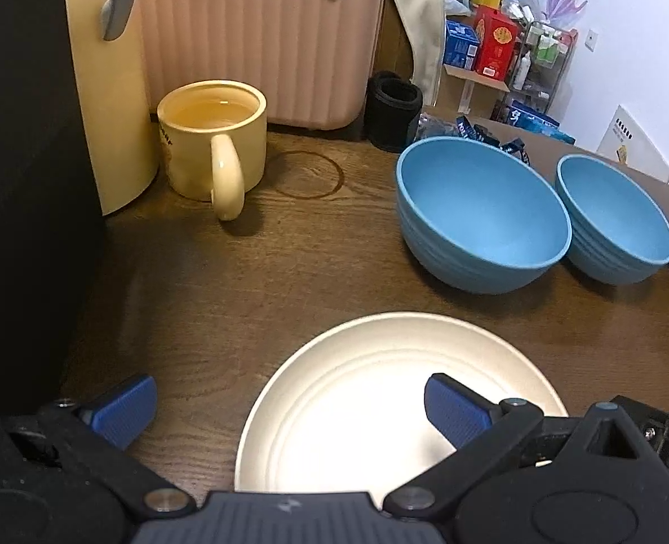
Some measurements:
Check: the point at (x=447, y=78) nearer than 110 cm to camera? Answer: No.
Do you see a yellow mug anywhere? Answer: Yes.
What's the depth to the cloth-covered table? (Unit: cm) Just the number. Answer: Cloth-covered table not visible.
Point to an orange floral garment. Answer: No orange floral garment visible.
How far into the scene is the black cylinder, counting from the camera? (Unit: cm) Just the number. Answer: 41.5
